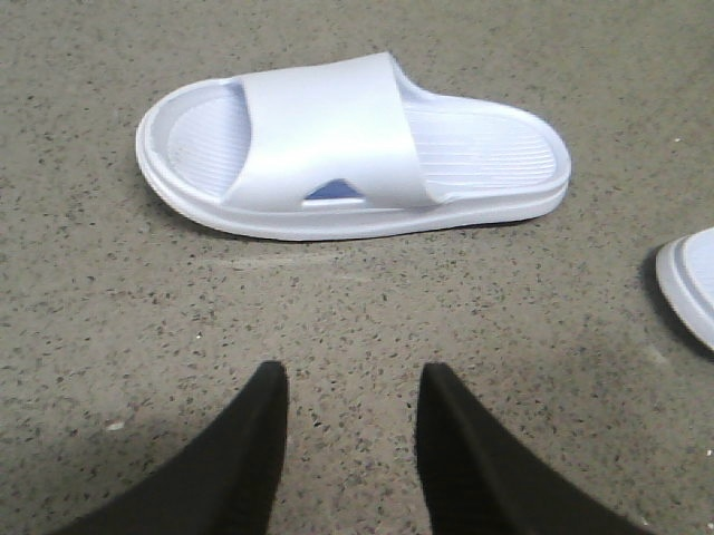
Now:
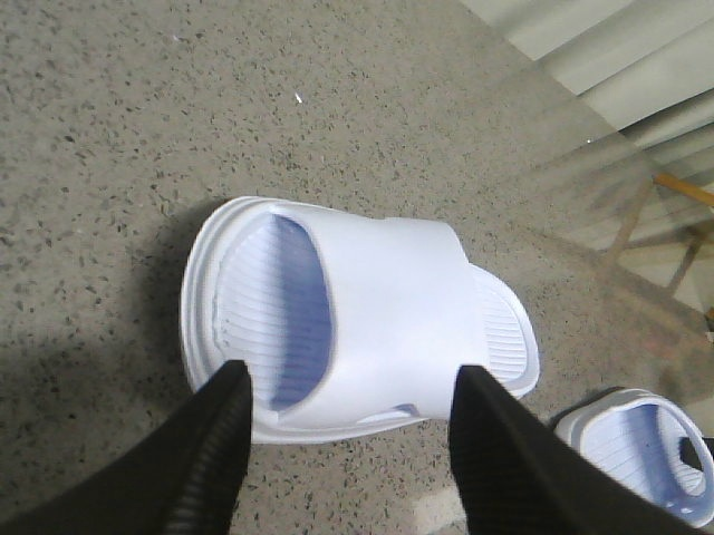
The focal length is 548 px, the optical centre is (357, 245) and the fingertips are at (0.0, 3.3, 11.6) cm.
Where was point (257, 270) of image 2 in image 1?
[217, 125]
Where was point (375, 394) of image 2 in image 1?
[299, 172]
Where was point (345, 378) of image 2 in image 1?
[264, 160]
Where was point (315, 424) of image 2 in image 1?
[257, 203]
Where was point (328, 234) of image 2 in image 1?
[254, 81]
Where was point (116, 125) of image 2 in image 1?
[122, 69]
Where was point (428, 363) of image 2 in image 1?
[348, 150]
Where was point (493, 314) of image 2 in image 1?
[503, 135]
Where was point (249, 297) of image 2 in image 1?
[208, 141]
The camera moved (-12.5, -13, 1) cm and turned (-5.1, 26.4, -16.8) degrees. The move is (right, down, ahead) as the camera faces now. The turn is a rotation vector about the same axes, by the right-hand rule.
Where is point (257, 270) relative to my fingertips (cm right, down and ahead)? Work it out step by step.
In image 1: (217, 125)
Lens distortion: small
Without the rotation = (217, 125) rotated by (5.1, -26.4, 16.8) degrees = (-52, -56)
Shift in y = -56 - 270 = -326 px
Pixels from centre = -56 - 245 = -301 px
Depth = (focal length · move down - pixels from centre · move ahead) / shift = (548 · (-13) - (-301) · 1) / (-326) = (-7124 - (-301)) / (-326) = -6823 / (-326) = 20.9 cm
Right of the camera = (x - centre x) · depth / focal length = (257 - 357) · 20.9 / 548 = -3.8 cm
Down from the camera = (y - centre y) · depth / focal length = (270 - 245) · 20.9 / 548 = 1.0 cm
Offset = (right, down, depth) - fingertips = (-3.8, 1.0, 20.9) - (0.0, 3.3, 11.6) = (-3.8, -2.3, 9.3) cm
Between the fingers? no
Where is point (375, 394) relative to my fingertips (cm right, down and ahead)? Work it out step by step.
In image 1: (299, 172)
Lens distortion: small
Without the rotation = (299, 172) rotated by (5.1, -26.4, 16.8) degrees = (48, 47)
Shift in y = 47 - 394 = -347 px
Pixels from centre = 47 - 245 = -198 px
Depth = (focal length · move down - pixels from centre · move ahead) / shift = (548 · (-13) - (-198) · 1) / (-347) = (-7124 - (-198)) / (-347) = -6926 / (-347) = 20.0 cm
Right of the camera = (x - centre x) · depth / focal length = (375 - 357) · 20.0 / 548 = 0.7 cm
Down from the camera = (y - centre y) · depth / focal length = (394 - 245) · 20.0 / 548 = 5.4 cm
Offset = (right, down, depth) - fingertips = (0.7, 5.4, 20.0) - (0.0, 3.3, 11.6) = (0.7, 2.1, 8.4) cm
Between the fingers? no
